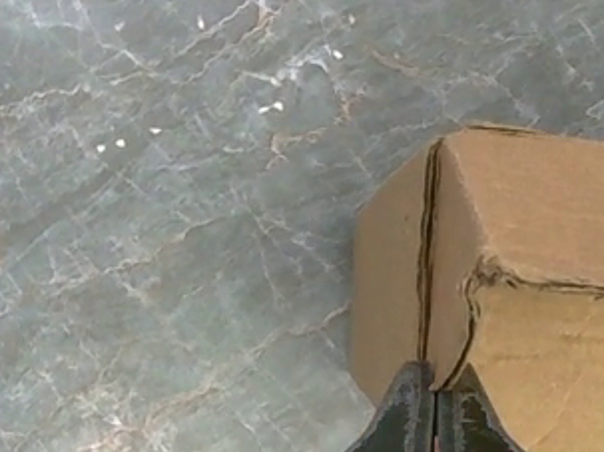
### What's the z-distance of pixel (258, 196) from the camera?
1. 21.5 centimetres
2. 34.0 centimetres
2

### How far is pixel (250, 239) from me, looking through this camera?
1. 21.9 centimetres
2. 33.7 centimetres
2

### How far is pixel (280, 138) from pixel (44, 407)?
1. 25.5 centimetres
2. 49.4 centimetres
3. 6.8 centimetres
4. 13.2 centimetres
4

### Between pixel (457, 253) and pixel (44, 407), what's closest to the camera?
1. pixel (457, 253)
2. pixel (44, 407)
1

### Next: pixel (441, 329) or pixel (280, 138), which is closer to the camera?
1. pixel (441, 329)
2. pixel (280, 138)
1

### What's the range from the camera to pixel (335, 289)?
1. 57.3 centimetres
2. 97.9 centimetres
3. 33.5 centimetres
4. 167.4 centimetres
3

### dist pixel (258, 196) to pixel (250, 239), in cm?
1.7 centimetres

### Could you tell me how far apart pixel (335, 289) and pixel (441, 329) really are?
1. 6.1 centimetres
2. 17.3 centimetres
3. 10.3 centimetres
2

